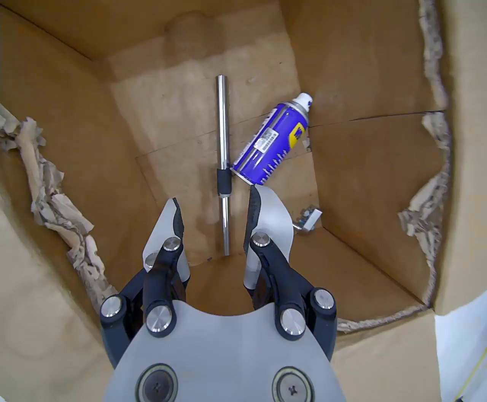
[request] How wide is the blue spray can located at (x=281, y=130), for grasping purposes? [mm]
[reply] It's about 42 mm across.
